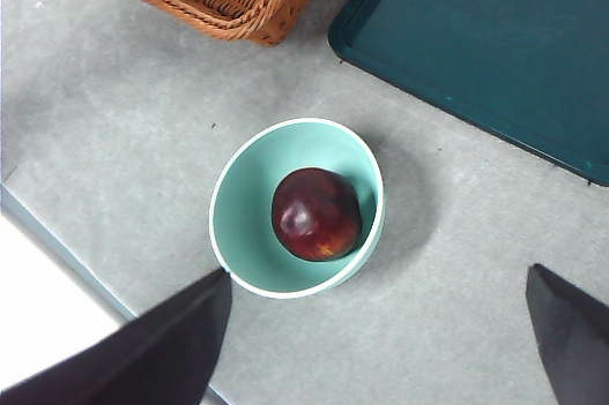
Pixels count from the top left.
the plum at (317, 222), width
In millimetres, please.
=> 58 mm
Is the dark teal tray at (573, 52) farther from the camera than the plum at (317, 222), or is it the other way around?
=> The dark teal tray
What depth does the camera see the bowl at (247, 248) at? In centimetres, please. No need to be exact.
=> 36 cm
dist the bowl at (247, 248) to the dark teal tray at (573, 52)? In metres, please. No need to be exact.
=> 0.27 m
